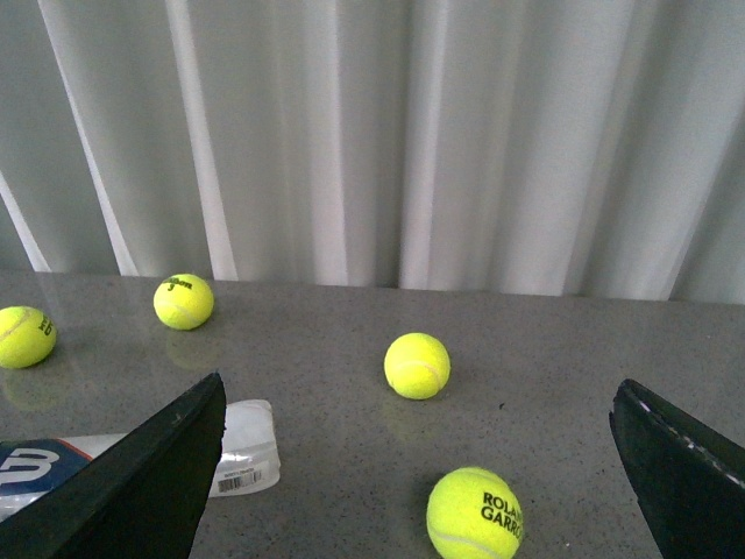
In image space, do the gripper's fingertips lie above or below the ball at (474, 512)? above
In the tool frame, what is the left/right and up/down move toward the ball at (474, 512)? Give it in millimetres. 59 millimetres right / 215 millimetres down
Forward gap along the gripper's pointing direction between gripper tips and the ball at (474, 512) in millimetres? 114 millimetres
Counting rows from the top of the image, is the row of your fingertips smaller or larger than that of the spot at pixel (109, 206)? larger
